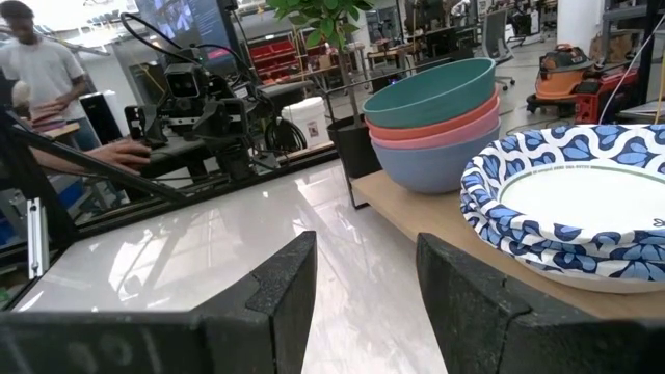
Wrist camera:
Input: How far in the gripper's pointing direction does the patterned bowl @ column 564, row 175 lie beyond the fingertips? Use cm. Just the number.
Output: 20
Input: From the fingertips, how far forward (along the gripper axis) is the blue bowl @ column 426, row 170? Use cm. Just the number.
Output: 27
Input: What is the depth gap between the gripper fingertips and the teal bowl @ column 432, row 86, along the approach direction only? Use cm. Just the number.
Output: 38
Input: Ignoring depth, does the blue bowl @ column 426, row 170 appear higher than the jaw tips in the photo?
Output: yes
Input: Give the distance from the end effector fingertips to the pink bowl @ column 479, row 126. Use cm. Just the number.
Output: 29
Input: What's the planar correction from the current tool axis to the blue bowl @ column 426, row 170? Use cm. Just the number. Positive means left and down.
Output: [-9, 6]
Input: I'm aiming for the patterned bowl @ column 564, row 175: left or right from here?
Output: right
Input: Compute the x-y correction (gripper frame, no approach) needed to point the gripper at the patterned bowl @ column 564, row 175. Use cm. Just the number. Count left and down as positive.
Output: [-20, 4]
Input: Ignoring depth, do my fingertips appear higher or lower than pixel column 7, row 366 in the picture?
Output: higher
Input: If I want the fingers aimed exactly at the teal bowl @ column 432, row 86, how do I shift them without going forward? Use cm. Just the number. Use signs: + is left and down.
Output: [-12, -3]
